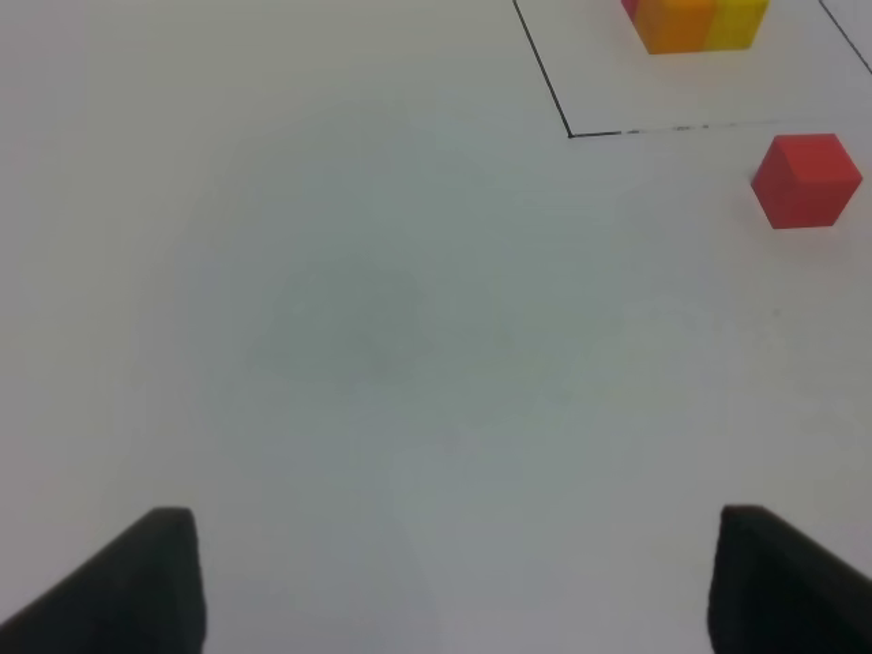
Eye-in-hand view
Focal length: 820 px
1. How far does the red block seen at (807, 180) sit to either side of the jaws?
Right 8.1 inches
2. How far is the red block seen at (807, 180) in front of your fingers, counting only the gripper's forward direction?
14.4 inches
